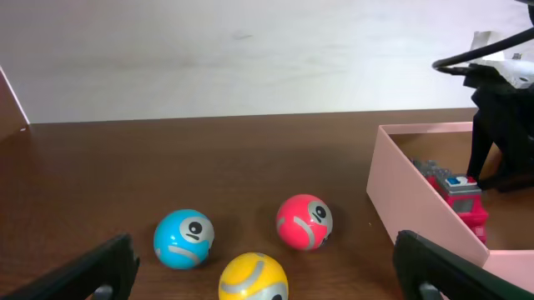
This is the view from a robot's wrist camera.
How far is the fingertip position from the blue ball at pixel (x=184, y=234) in mm? Tell me briefly. -> About 179 millimeters from the blue ball at pixel (x=184, y=234).
How far is the fingertip position from the yellow ball at pixel (x=253, y=280) in mm? Tell me briefly. -> About 132 millimeters from the yellow ball at pixel (x=253, y=280).
